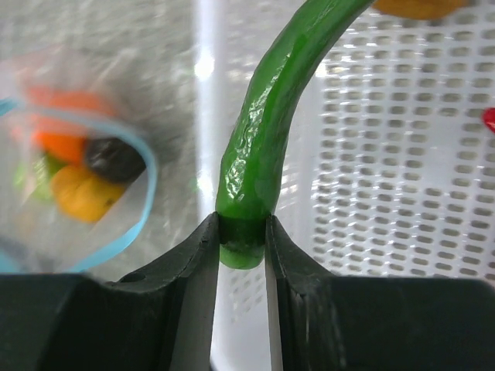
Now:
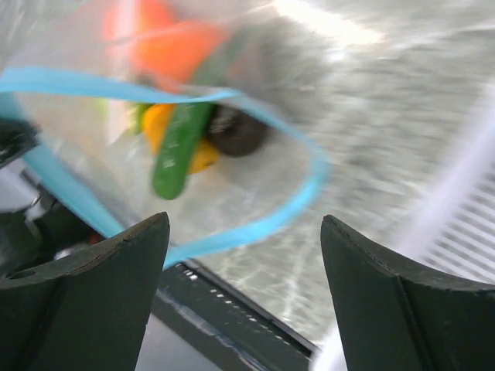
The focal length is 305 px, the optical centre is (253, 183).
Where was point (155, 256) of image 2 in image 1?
on the gripper
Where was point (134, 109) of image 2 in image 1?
[45, 174]
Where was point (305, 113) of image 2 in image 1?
[176, 127]
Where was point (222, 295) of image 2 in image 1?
hidden
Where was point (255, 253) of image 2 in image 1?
hidden
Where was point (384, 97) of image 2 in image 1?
hidden
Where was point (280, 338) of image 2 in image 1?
hidden
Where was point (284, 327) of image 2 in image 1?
hidden
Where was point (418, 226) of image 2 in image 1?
[298, 190]
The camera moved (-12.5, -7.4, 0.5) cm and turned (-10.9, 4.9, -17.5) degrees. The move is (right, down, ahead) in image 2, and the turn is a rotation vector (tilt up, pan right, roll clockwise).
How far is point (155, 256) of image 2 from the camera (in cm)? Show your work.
Match in image 1: it moves with the camera, so can't triangulate
Estimated depth ≈ 13.2 cm
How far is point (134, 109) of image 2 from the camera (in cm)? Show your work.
Match in image 1: (45, 174)
Lens distortion: small
Without the rotation = (45, 174) rotated by (10.9, -4.9, 17.5) degrees = (17, 39)
Parallax in x = 17 − 134 = -117 px
Pixels from centre = 17 − 253 = -236 px
Depth = (focal length × move right − pixels from centre × move ahead) / parallax = (305 × (-12.5) − (-236) × 0.5) / (-117) = (-3812.5 − (-118)) / (-117) = -3694.5 / (-117) = 31.6 cm
